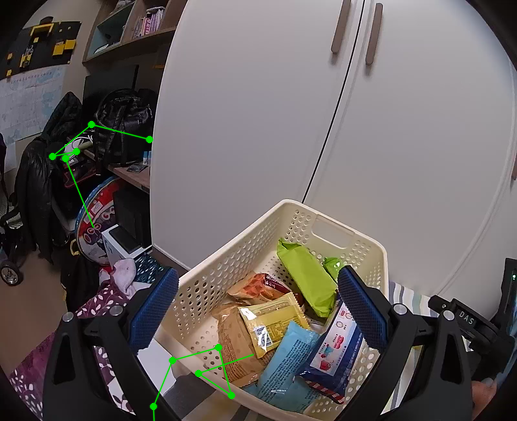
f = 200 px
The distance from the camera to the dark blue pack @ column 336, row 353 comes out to 5 inches.
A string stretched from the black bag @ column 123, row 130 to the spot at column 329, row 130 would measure 29 inches.
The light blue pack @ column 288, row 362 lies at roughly 6 inches from the camera.
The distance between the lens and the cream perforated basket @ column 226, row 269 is 8 inches.
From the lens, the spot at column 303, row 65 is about 11 inches away.
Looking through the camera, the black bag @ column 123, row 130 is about 24 inches away.
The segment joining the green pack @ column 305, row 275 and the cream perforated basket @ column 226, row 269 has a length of 4 inches.
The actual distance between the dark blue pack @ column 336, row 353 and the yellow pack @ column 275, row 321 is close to 3 inches.
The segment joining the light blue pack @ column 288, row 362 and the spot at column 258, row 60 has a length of 18 inches.
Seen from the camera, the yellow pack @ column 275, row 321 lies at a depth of 7 inches.
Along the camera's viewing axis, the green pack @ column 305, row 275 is 10 inches out.
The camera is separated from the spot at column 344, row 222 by 14 inches.
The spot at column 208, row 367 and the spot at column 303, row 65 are 19 inches apart.
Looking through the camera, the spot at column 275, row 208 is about 12 inches away.
